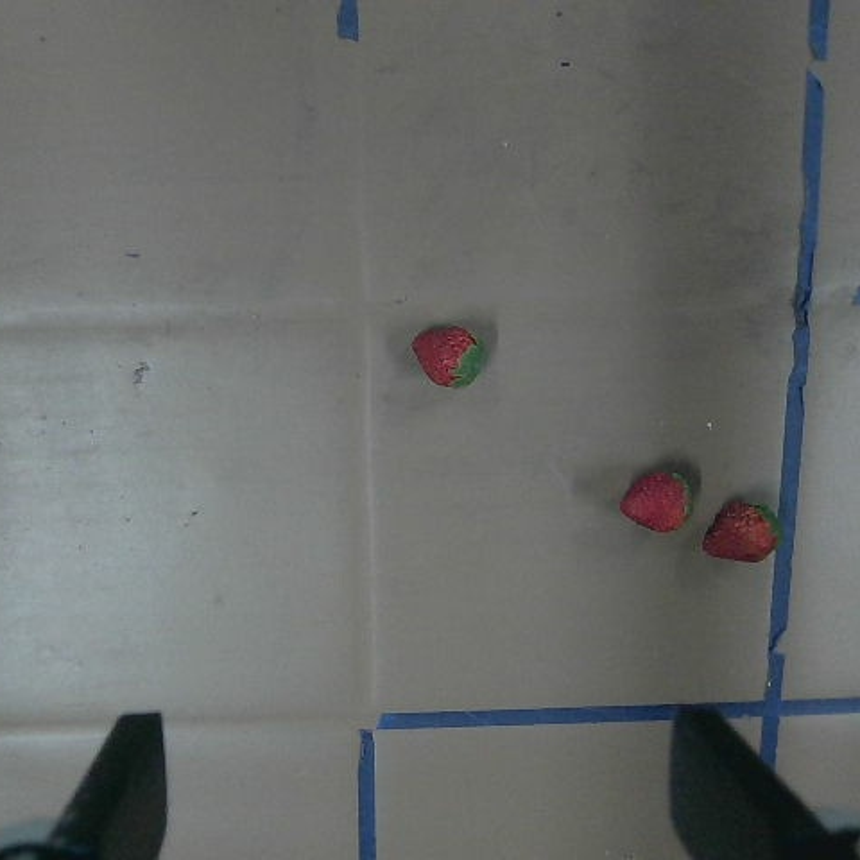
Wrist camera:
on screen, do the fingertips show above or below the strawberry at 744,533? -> below
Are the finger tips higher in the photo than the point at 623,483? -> no
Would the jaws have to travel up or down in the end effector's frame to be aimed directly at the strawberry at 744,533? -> down
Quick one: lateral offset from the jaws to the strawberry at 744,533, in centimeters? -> right: 19.8
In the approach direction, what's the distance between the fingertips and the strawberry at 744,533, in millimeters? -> 290
